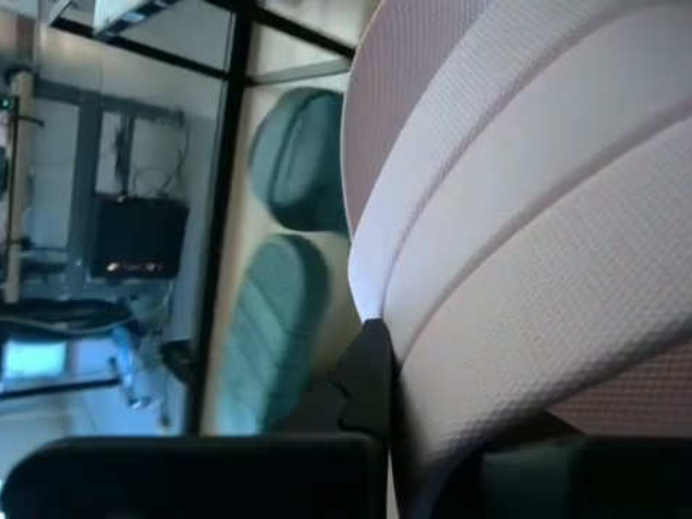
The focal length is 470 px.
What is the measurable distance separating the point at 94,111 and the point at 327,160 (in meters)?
2.361

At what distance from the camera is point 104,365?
2.681 metres

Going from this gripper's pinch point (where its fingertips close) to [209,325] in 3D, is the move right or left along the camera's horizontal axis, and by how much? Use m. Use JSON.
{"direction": "left", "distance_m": 0.169}

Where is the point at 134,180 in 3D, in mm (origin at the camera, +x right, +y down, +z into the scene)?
(-1020, -380, 2295)

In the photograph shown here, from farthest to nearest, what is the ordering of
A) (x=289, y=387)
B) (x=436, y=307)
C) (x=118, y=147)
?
(x=118, y=147), (x=289, y=387), (x=436, y=307)

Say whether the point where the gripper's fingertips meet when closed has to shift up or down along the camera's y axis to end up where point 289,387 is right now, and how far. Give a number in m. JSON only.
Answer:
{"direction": "down", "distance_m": 0.064}

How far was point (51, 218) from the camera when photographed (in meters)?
2.353

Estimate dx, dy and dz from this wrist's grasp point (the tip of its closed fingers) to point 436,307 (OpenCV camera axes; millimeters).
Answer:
(1, -12, -30)

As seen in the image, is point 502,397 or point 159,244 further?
point 159,244

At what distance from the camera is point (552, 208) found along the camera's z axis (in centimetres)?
6.4

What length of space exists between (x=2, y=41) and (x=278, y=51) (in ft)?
8.879

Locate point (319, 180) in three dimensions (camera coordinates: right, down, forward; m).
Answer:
(-0.018, -0.055, 0.332)

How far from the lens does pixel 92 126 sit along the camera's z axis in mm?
2273

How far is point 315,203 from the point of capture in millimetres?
339

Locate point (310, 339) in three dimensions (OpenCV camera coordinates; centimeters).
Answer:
(-2.2, 5.1, 29.7)

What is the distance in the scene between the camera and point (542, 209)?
66mm

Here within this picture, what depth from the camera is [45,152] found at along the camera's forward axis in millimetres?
2314

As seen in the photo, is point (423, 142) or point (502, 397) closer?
point (502, 397)

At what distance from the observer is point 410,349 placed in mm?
82

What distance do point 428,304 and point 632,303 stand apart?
3.4 centimetres

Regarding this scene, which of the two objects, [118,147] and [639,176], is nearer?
[639,176]

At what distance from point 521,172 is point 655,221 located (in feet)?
0.071

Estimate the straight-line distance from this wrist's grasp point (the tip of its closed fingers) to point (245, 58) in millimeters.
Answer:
472

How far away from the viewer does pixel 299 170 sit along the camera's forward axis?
13.29 inches

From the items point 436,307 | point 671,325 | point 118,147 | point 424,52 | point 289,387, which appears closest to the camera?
point 671,325
